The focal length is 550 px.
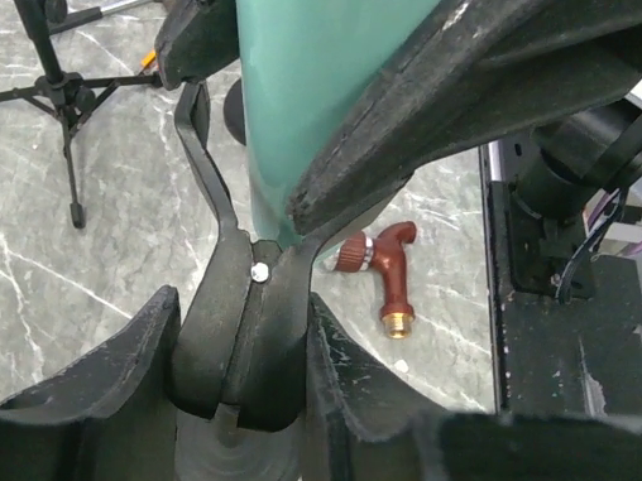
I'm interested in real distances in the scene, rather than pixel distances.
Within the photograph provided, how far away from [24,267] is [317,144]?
423mm

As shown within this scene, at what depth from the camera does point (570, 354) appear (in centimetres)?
45.8

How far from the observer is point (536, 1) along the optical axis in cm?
7.2

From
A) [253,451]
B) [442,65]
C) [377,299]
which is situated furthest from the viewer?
[377,299]

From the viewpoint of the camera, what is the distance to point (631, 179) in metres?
0.43

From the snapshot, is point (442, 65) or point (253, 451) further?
point (253, 451)

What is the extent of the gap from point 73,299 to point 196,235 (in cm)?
11.5

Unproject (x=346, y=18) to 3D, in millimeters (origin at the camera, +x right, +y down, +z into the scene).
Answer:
(3, -29, 73)

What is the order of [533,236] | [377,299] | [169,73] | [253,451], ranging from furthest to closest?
[533,236]
[377,299]
[253,451]
[169,73]

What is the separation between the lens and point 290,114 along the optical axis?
93 mm

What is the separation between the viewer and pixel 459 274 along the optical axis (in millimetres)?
489

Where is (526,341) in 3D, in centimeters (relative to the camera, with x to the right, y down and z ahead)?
(16.5, 8.2, 46.0)

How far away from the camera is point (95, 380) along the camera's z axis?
0.08m

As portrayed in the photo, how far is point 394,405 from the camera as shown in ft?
0.25

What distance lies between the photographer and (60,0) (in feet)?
1.27

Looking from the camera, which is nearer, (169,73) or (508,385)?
(169,73)

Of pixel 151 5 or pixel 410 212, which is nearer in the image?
pixel 410 212

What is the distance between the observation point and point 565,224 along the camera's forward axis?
51.2cm

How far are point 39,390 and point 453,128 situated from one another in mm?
83

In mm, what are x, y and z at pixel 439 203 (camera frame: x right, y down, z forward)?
(110, -34, 526)

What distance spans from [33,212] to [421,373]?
0.36 metres

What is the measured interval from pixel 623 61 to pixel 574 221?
16.94 inches

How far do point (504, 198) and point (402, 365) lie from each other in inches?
7.71
